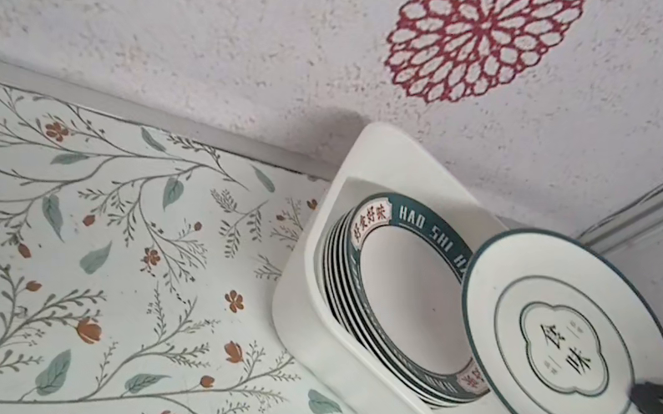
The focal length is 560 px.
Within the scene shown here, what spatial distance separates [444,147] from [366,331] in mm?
281

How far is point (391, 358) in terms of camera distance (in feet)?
1.356

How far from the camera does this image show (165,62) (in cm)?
45.5

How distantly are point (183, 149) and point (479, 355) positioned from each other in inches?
10.63

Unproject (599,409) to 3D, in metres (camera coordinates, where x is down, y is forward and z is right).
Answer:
(0.145, 0.437, 0.198)

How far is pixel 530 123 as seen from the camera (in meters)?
0.644

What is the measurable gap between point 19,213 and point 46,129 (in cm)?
7.1

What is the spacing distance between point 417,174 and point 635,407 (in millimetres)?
248

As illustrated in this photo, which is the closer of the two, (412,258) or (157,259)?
(157,259)

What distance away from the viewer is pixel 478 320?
423 mm

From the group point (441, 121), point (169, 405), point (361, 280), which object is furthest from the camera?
point (441, 121)

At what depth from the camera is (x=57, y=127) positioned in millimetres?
390

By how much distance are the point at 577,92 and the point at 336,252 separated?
32.2cm

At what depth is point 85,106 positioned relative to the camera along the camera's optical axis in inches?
16.83

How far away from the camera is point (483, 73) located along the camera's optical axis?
564 mm

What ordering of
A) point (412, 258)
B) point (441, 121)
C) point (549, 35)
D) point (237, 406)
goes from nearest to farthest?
point (237, 406) → point (412, 258) → point (549, 35) → point (441, 121)

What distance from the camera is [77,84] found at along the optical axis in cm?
43.5

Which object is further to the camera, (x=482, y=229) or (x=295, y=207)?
(x=482, y=229)

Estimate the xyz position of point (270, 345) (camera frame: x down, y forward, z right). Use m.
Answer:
(0.098, 0.407, -0.047)

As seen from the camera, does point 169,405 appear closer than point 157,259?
Yes

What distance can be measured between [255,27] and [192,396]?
268 mm

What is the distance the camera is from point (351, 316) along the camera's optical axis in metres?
0.422

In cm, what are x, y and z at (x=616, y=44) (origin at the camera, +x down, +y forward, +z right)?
(-13.2, 57.7, 25.2)
